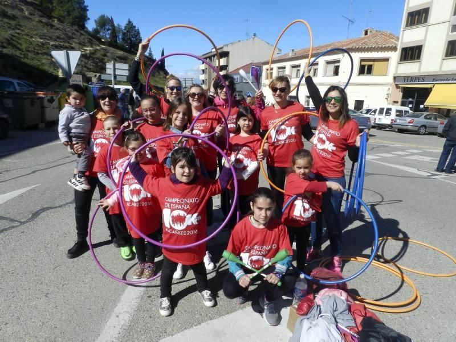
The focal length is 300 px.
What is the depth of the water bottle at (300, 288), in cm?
305.3
